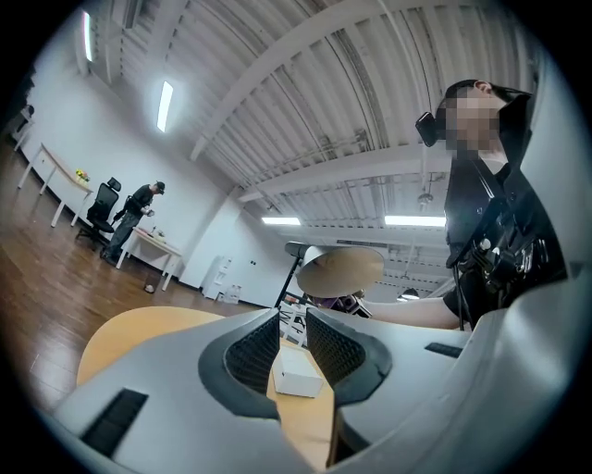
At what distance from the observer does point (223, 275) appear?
10.592 ft

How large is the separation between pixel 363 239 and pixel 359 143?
206.5 cm

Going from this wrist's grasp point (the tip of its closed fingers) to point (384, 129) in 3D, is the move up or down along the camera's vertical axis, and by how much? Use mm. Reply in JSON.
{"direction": "up", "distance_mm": 1316}

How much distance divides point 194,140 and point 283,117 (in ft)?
7.87

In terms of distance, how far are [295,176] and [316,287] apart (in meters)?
2.36

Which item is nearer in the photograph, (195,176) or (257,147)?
(257,147)

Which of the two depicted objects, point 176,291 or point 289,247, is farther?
point 176,291

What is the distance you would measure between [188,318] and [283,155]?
2.51 meters

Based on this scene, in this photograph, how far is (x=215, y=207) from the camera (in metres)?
3.35

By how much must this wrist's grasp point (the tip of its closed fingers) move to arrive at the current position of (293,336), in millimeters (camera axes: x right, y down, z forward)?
(-16, 2273, 2703)

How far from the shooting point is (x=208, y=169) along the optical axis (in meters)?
3.07

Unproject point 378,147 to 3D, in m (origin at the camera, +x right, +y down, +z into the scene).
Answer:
(1.099, -1.144, 1.474)

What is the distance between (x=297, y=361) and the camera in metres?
0.43

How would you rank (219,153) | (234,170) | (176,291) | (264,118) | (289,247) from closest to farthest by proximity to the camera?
(289,247) → (264,118) → (176,291) → (219,153) → (234,170)

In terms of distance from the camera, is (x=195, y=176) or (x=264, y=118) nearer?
(x=264, y=118)

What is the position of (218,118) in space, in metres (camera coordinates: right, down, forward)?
(-1.193, -1.855, 1.670)

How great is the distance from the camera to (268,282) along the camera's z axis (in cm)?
481.3

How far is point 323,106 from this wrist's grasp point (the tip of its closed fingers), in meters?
2.03

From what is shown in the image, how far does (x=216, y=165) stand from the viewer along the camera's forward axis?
313.5 cm

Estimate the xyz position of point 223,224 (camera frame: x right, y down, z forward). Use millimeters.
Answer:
(-1834, -291, 3401)

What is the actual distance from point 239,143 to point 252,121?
24.79 inches

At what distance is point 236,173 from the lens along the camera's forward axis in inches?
126.11

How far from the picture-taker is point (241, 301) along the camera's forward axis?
4.04 meters

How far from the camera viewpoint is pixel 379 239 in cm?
275.7

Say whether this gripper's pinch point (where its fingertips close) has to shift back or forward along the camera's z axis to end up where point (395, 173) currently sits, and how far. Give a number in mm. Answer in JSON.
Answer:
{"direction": "forward", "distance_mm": 1247}

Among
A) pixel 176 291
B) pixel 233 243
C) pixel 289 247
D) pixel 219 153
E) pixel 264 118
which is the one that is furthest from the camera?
pixel 233 243

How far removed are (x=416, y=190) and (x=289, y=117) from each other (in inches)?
84.30
